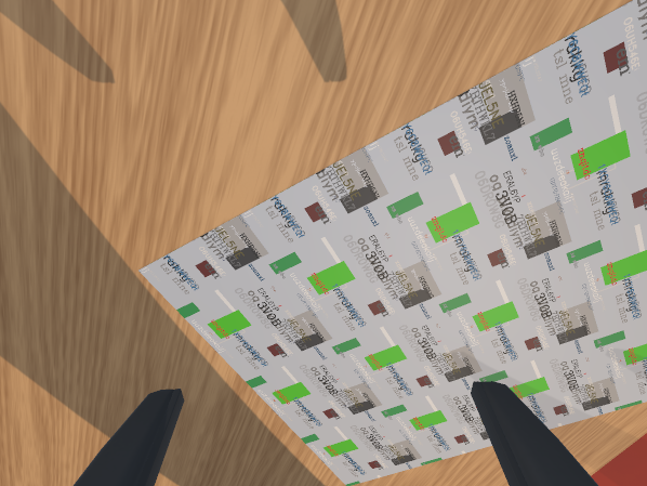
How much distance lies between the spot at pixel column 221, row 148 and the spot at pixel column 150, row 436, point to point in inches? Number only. 4.2
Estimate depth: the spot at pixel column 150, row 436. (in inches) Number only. 3.2
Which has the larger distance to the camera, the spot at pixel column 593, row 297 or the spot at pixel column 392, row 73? spot at pixel column 593, row 297
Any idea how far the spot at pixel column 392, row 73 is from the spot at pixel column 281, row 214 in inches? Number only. 2.8
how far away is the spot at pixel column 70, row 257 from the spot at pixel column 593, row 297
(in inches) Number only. 9.7
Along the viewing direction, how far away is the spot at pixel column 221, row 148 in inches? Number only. 6.1
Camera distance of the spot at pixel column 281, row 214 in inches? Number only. 6.7
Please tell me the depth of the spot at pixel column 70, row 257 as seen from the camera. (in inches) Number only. 7.2
